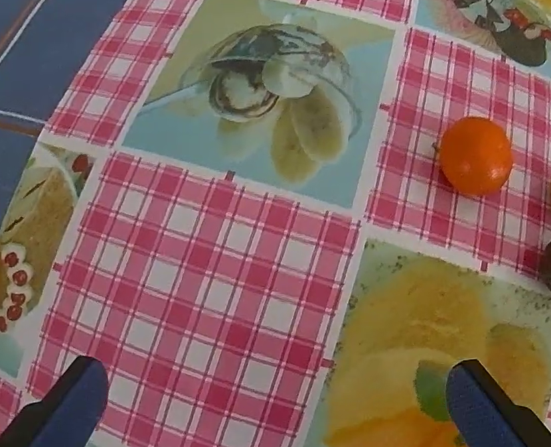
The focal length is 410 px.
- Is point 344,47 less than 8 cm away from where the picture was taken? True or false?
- False
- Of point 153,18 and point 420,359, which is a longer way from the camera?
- I think point 153,18.
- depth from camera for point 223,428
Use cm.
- 14.8 cm, roughly.
